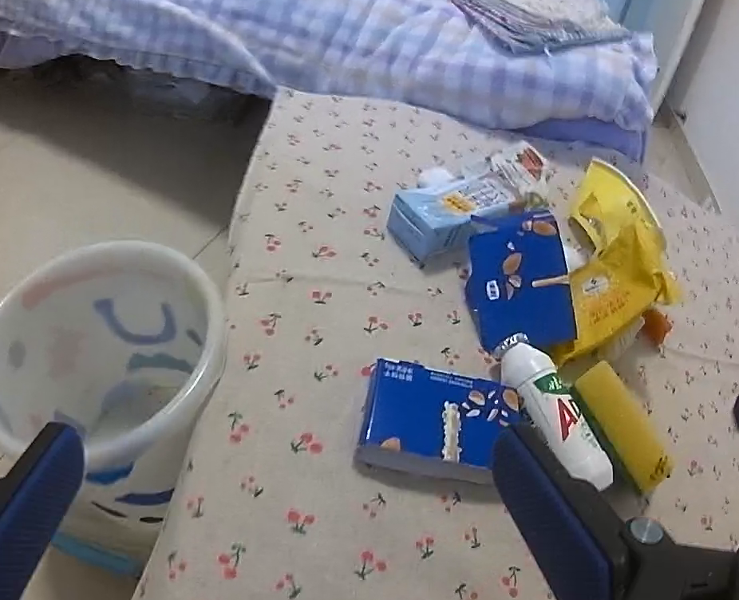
Prompt: Measured from the camera, is the surface at (556, 499) farther than the bin near (100, 346)? Answer yes or no.
Response: no

Prompt: Measured from the camera, is the surface at (98, 379) farther than the surface at (547, 132)? Answer yes or no.
Response: no

Prompt: Measured from the camera, is the surface at (105, 369) farther than the surface at (296, 24)? Answer yes or no.
Response: no

Prompt: Measured from the camera, is the surface at (120, 120) farther than the surface at (572, 244)? Answer yes or no.
Response: yes

Prompt: Determine the distance from the surface at (547, 132) to the bin near (100, 346). Report lengths in inches.
Response: 22.5

Prompt: Based on this photo, what's the distance between the surface at (120, 120) and the surface at (556, 499), in inches?
Response: 45.6

Prompt: How far is the surface at (98, 379) located from the surface at (296, 24), in inches?
Response: 20.8

